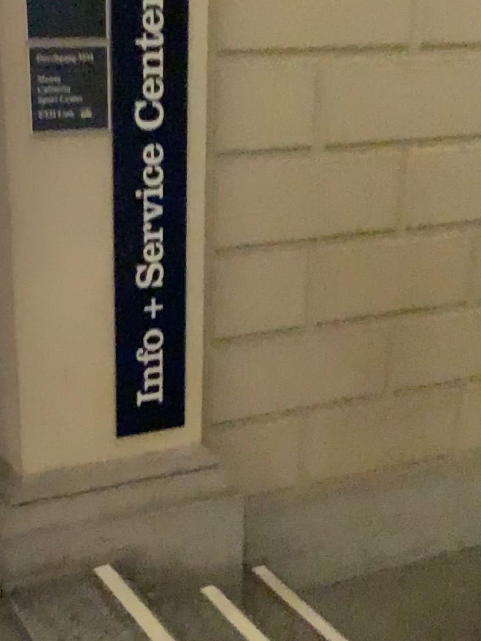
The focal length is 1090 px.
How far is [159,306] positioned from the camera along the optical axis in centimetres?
293

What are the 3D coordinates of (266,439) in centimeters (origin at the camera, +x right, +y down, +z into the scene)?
(8, 37, 342)

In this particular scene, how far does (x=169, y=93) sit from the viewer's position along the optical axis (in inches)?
109

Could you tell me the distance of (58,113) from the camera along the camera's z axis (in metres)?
2.64

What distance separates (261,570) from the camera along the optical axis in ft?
11.3

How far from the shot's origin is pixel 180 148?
2829mm

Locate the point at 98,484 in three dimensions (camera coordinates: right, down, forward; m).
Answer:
(-0.39, 0.45, 2.94)

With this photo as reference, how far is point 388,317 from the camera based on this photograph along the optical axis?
139 inches

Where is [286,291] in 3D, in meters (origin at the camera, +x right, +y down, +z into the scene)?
(0.14, -0.09, 3.30)

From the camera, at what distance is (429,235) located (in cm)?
353

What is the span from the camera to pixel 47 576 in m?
2.87

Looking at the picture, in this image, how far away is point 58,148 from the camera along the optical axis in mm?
2671
